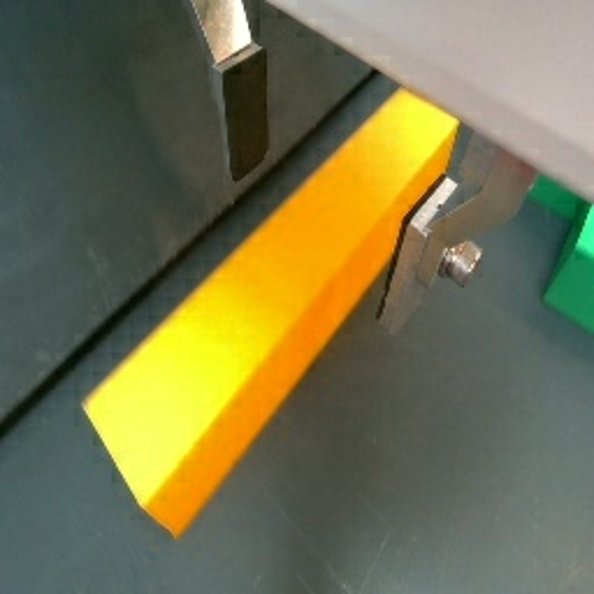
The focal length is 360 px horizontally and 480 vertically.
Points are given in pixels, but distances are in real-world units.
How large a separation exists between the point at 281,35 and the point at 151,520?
0.642 ft

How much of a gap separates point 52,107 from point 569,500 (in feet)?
0.812

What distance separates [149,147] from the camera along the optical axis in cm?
18.5

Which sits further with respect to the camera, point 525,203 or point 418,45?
point 525,203

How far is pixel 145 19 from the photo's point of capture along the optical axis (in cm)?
18.2

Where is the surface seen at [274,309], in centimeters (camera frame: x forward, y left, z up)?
(14.0, 0.6, -0.3)

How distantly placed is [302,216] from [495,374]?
0.102 metres

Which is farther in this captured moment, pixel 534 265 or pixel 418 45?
pixel 534 265

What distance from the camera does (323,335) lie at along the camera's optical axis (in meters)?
0.167

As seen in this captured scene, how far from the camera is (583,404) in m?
0.155

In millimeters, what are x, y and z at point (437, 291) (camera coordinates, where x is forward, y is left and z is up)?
(186, -76, 3)

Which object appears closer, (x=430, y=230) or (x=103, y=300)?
(x=430, y=230)

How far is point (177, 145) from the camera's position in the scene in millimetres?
193

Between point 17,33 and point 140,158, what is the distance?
0.196ft

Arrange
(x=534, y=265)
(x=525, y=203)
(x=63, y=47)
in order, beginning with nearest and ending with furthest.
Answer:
(x=63, y=47) < (x=534, y=265) < (x=525, y=203)

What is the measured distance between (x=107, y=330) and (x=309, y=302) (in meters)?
0.108

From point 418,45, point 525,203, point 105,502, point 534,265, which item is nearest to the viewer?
point 418,45

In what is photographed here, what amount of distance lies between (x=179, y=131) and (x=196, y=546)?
0.151 metres

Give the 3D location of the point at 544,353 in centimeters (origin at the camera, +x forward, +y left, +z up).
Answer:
(16.8, -11.8, -1.9)

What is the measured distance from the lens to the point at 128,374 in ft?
0.421

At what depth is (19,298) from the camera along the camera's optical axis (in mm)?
155

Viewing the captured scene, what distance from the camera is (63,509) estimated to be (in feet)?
0.469

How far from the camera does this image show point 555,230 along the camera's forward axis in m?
0.203
